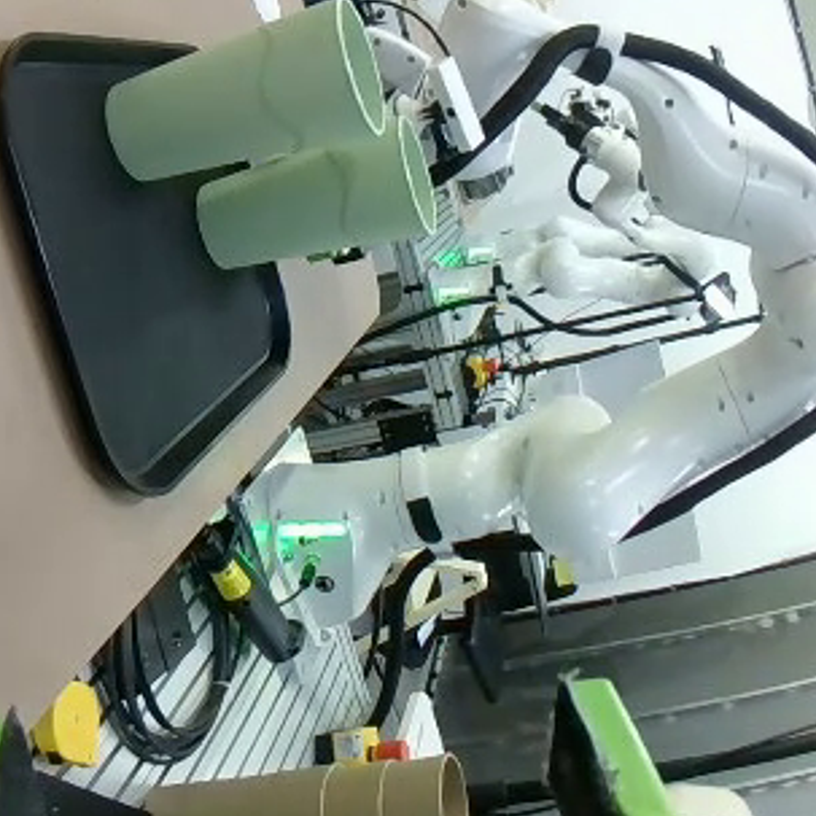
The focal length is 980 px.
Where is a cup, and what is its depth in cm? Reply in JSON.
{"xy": [294, 87], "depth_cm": 52.0}
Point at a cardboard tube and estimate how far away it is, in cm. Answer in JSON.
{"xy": [424, 809], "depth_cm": 63.8}
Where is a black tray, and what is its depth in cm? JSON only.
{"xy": [173, 343], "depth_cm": 62.2}
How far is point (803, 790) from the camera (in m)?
2.80
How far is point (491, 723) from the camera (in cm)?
356.2
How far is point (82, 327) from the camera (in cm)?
50.6
